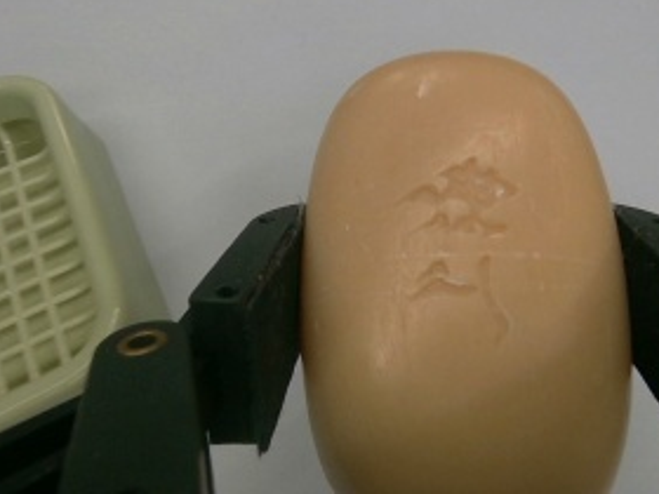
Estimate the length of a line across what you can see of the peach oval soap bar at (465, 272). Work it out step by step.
True span ≈ 5.2 cm
Edge pixels: (304, 272), (622, 272)
Apparent span = 622 - 304 = 318 px
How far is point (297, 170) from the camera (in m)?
0.198
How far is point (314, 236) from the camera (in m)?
0.085
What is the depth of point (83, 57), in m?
0.227
